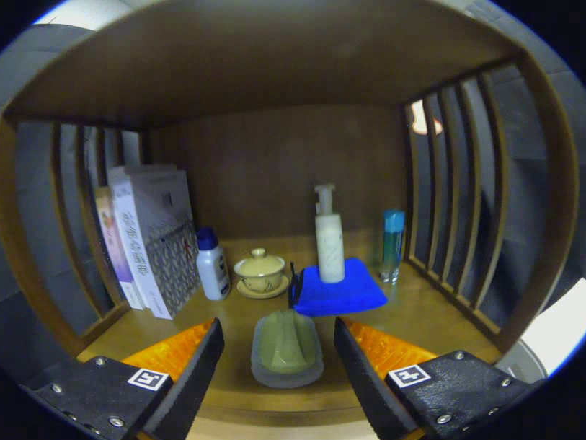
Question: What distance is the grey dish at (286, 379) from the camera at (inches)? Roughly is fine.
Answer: 7 in

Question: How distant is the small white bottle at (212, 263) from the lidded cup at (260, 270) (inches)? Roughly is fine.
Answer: 3 in

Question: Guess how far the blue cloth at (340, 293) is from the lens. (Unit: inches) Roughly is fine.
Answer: 13 in

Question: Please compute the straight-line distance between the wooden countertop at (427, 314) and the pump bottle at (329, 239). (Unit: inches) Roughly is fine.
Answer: 8 in

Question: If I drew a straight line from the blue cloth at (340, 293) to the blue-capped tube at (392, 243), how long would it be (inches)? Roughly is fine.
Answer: 5 in

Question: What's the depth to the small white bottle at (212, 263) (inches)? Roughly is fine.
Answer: 13 in

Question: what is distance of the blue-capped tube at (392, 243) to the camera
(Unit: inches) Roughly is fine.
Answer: 15 in

